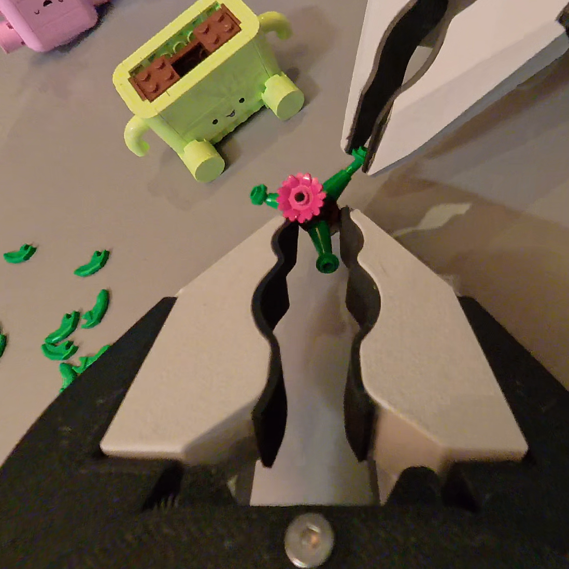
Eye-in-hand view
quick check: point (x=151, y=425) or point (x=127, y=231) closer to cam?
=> Point (x=151, y=425)
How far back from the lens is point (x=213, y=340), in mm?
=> 86 millimetres
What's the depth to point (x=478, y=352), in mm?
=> 79 millimetres
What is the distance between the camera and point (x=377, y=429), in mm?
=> 71 millimetres
